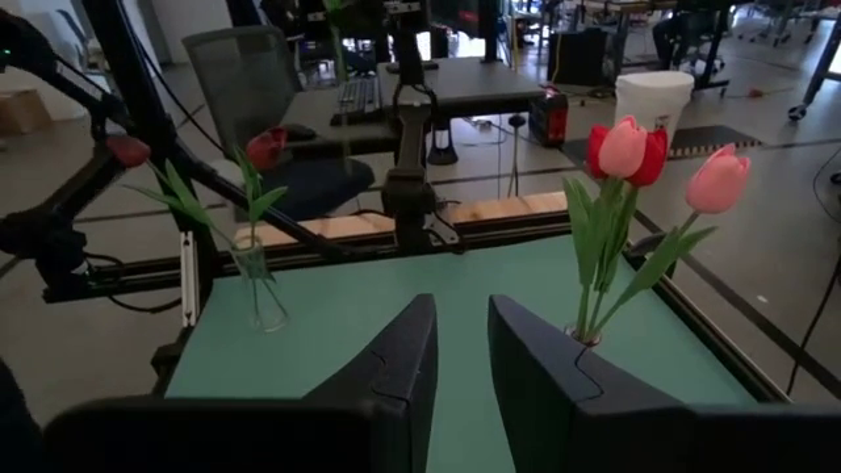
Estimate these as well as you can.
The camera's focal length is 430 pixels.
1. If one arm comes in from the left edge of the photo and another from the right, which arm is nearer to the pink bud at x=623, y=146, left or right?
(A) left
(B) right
B
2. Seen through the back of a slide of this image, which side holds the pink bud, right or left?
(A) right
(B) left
B
